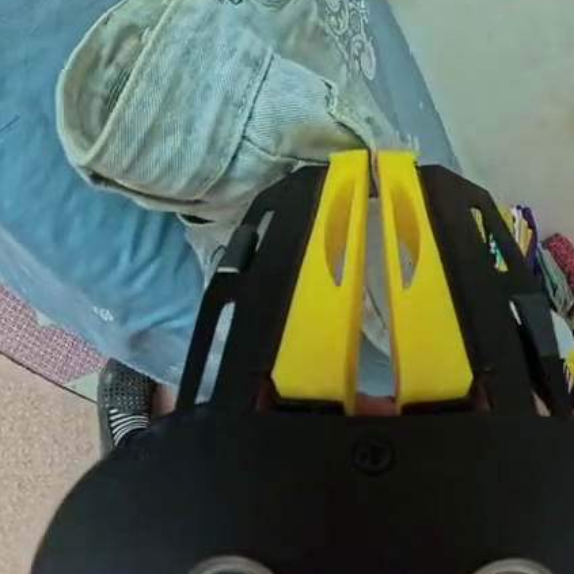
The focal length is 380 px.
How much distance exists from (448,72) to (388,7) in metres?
0.251

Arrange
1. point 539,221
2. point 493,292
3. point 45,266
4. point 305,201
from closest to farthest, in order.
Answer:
1. point 493,292
2. point 305,201
3. point 45,266
4. point 539,221

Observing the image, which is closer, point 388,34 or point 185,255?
point 185,255

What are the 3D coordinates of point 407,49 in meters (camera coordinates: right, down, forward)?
(0.275, -0.554, 0.745)

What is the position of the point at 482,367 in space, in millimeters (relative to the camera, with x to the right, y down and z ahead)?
(35, 17, 66)

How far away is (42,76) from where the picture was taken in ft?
0.636

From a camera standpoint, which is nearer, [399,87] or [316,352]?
[316,352]

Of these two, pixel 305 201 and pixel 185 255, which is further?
pixel 185 255

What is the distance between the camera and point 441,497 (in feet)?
0.166

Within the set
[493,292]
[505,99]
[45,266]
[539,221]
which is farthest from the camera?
[539,221]

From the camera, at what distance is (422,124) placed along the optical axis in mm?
791

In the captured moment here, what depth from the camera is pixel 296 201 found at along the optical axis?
10.0 centimetres

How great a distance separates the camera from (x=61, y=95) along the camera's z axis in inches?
7.65

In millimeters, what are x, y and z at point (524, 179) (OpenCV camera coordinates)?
(778, -319, 1054)

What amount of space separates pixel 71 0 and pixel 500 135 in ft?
3.608

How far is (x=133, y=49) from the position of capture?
0.234 metres

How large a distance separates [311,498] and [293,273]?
0.047 meters

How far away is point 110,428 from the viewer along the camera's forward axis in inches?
24.98

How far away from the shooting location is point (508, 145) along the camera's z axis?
0.953 m

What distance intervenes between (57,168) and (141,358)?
0.507 feet

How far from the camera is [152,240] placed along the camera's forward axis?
0.847 feet

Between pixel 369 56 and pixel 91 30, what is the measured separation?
1.760ft

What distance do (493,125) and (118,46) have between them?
40.42 inches
